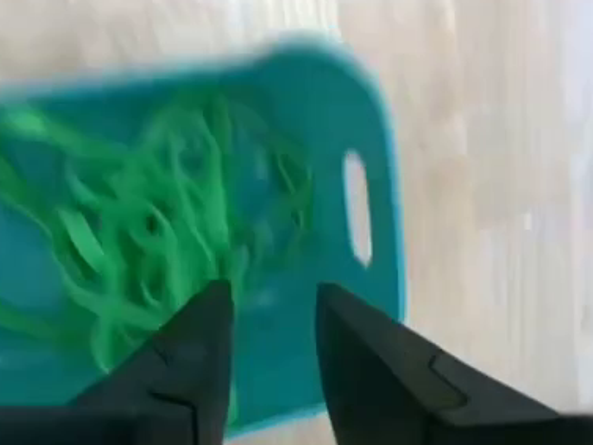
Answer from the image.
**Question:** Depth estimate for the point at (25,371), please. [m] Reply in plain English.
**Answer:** Relative to the camera, the point at (25,371) sits at a depth of 0.167 m.

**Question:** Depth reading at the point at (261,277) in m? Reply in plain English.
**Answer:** The camera sees the point at (261,277) at a depth of 0.193 m.

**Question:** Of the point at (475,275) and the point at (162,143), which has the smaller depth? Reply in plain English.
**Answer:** Comparing the point at (475,275) with the point at (162,143), the nearer to the camera is the point at (162,143).

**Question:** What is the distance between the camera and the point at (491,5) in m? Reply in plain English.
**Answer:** The camera depth at the point at (491,5) is 0.208 m.

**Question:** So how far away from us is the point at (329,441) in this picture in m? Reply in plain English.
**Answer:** The distance from the camera to the point at (329,441) comes out to 0.226 m.

